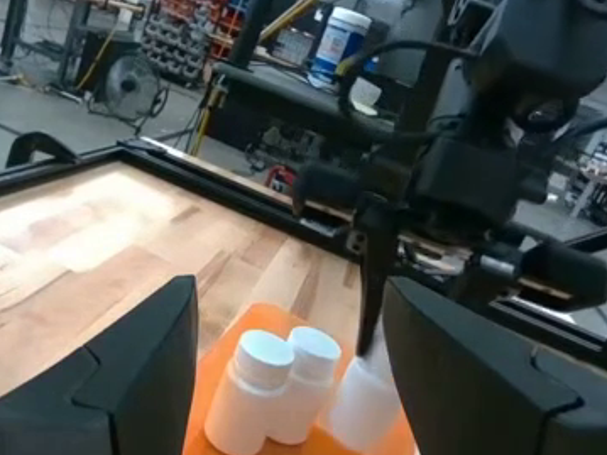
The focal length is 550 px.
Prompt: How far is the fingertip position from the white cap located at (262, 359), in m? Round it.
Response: 0.22 metres.

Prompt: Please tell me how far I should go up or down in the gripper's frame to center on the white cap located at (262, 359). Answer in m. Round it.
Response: Down: 0.14 metres.

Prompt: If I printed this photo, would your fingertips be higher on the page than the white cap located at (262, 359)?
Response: Yes.

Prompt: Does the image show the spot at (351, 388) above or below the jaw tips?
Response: Below.

